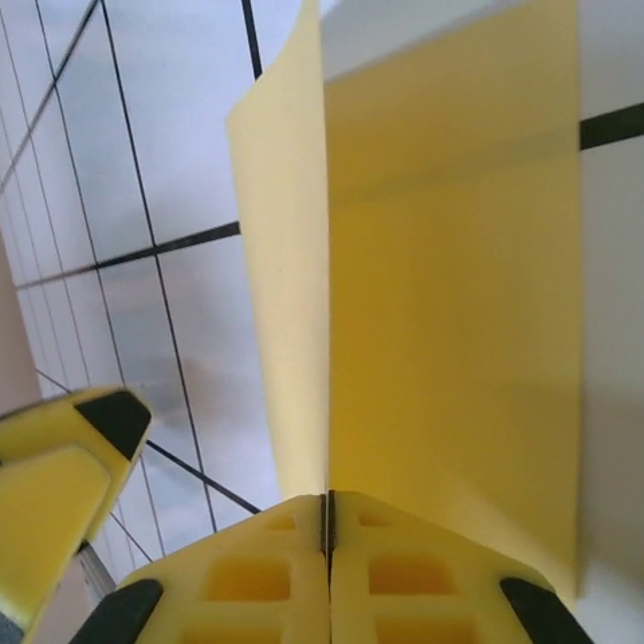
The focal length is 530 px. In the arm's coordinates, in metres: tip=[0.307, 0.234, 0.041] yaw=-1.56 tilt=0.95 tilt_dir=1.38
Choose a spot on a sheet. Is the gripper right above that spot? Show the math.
Sheet: at (452, 269)
Going straight down, the gripper lands at: (442, 468)
Offset right in the picture ≈ 0.001 m
Offset up in the picture ≈ 0.042 m
Picture right, in the arm's axes = (cos(yaw), sin(yaw)) = (cos(-1.56), sin(-1.56)) = (0.011, -1.000)
Picture up, in the arm's axes = (-sin(yaw), cos(yaw)) = (1.000, 0.011)
Move = offset right × picture right + offset up × picture up = 0.001 × (0.011, -1.000) + 0.042 × (1.000, 0.011) = (0.042, -0.001) m
New position = tip + move = (0.307, 0.234) + (0.042, -0.001) = (0.349, 0.233) m
Distance to move = √(0.042² + (-0.001)²) = 0.042 m
Lined up (within 0.02 m)? 0.042 ≥ 0.02, so no
